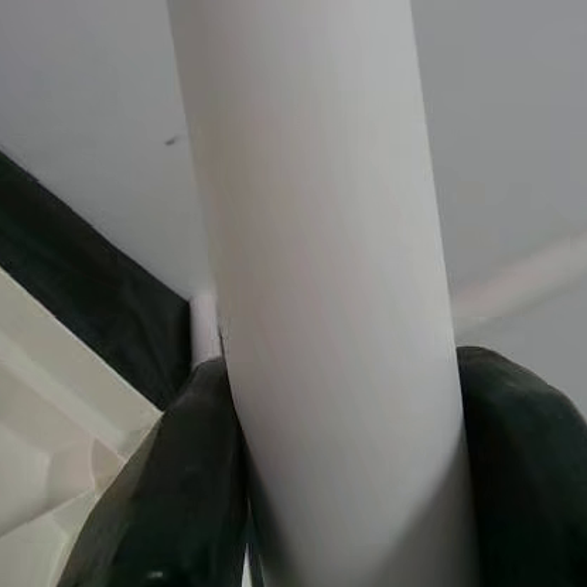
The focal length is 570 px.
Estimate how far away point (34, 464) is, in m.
0.293
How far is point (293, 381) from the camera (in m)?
0.069
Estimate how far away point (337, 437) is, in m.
0.068
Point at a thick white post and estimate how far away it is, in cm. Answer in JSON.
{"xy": [303, 88], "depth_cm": 6.6}
